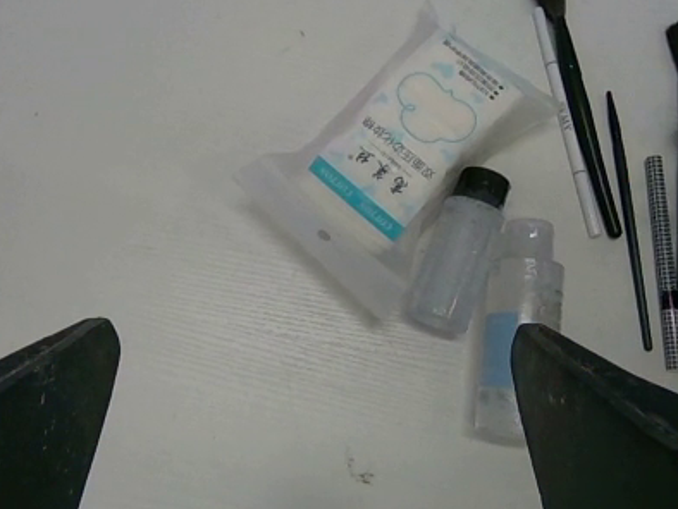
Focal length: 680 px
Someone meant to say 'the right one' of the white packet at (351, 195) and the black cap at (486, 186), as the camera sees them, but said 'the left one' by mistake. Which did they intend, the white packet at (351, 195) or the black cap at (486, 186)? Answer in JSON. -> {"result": "the black cap"}
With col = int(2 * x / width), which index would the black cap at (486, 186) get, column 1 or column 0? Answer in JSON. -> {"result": "column 1"}
